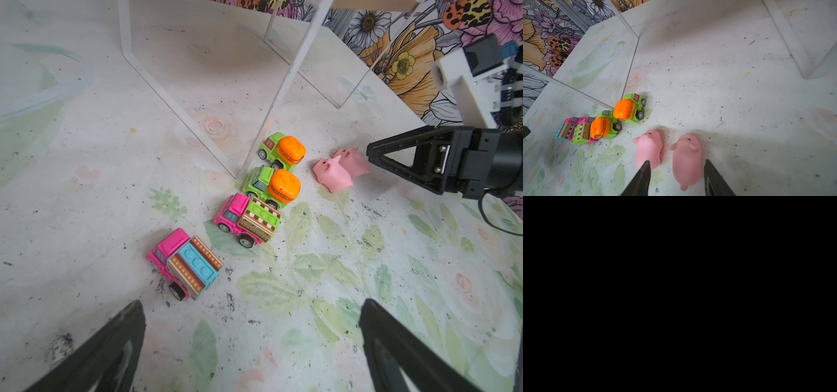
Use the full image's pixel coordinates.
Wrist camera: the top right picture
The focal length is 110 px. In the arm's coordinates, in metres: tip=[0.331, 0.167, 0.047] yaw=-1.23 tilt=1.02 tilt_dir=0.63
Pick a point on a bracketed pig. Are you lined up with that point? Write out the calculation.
Bracketed pig: at (687, 157)
Where the gripper would land, going straight down: (681, 166)
Gap right in the picture ≈ 0.006 m
Gap up in the picture ≈ 0.007 m
Picture right, in the arm's axes = (cos(yaw), sin(yaw)) = (cos(-1.23), sin(-1.23)) = (0.334, -0.942)
Picture up, in the arm's axes = (-sin(yaw), cos(yaw)) = (0.942, 0.334)
Move = gap right × picture right + gap up × picture up = 0.006 × (0.334, -0.942) + 0.007 × (0.942, 0.334) = (0.009, -0.003) m
Target = tip + move = (0.331, 0.167) + (0.009, -0.003) = (0.340, 0.164) m
Distance to move = √(0.009² + (-0.003)²) = 0.009 m
Lined up (within 0.02 m)? 0.009 < 0.02, so yes
